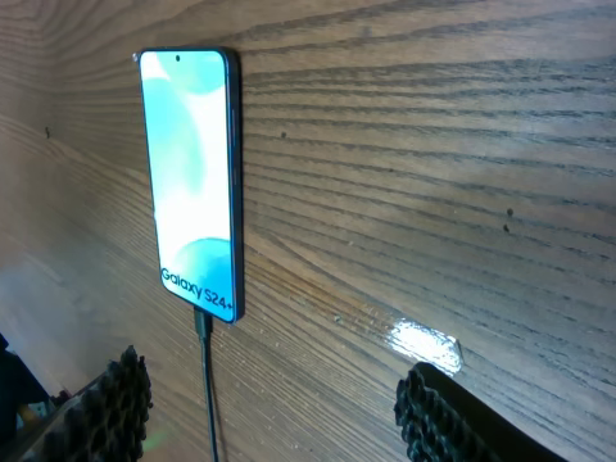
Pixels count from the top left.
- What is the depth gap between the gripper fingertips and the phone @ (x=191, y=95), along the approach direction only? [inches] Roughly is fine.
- Roughly 6 in.
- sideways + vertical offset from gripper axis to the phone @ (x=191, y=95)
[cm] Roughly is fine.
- Left: 5 cm, up: 4 cm.
